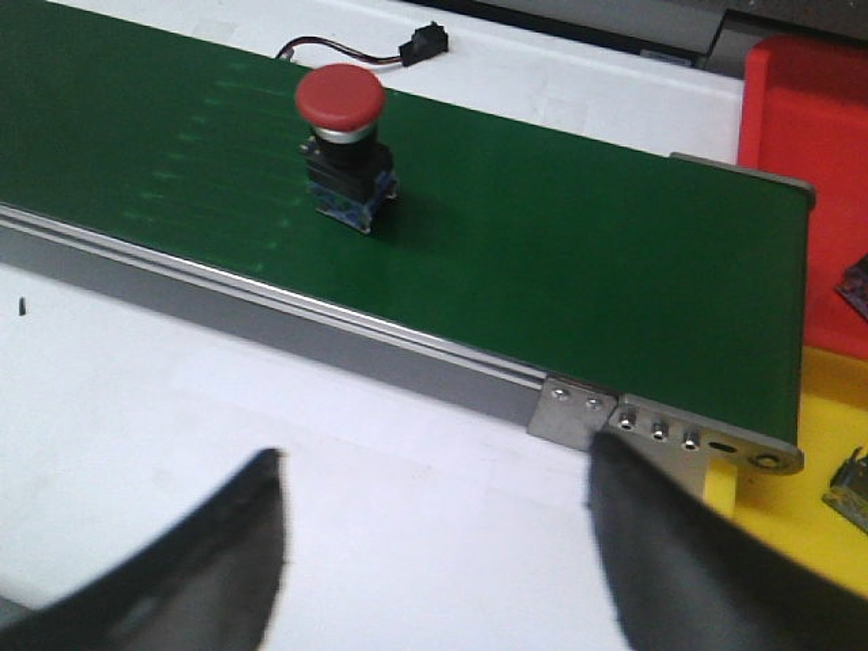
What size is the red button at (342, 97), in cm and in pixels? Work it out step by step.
Physical span ≈ 3.7 cm
Edge pixels: (296, 97), (384, 97)
Span in pixels = 384 - 296 = 88 px
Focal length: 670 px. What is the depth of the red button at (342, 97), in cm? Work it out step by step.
Depth = focal length · physical span / span in pixels = 670 · 3.7 / 88 = 28.2 cm
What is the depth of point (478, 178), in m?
0.364
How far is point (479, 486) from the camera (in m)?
0.349
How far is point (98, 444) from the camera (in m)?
0.358
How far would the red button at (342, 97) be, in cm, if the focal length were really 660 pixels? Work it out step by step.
Depth = focal length · physical span / span in pixels = 660 · 3.7 / 88 = 27.8 cm
